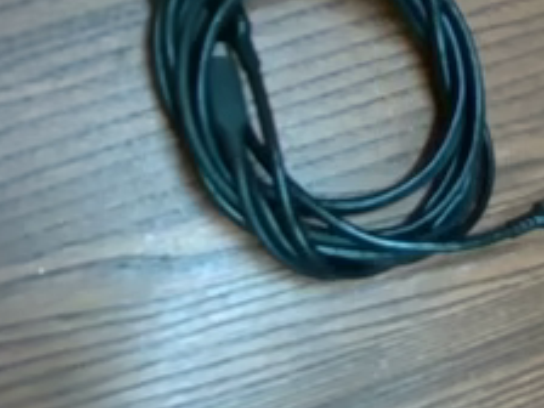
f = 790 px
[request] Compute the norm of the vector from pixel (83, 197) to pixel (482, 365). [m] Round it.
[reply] 0.15
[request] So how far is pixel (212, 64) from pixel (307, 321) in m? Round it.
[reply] 0.09
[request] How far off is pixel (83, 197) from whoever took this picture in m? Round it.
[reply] 0.27
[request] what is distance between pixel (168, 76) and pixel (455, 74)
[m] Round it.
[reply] 0.10
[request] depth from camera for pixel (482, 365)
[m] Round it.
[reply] 0.29
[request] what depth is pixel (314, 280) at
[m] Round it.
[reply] 0.28
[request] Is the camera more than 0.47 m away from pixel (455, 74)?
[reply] Nope
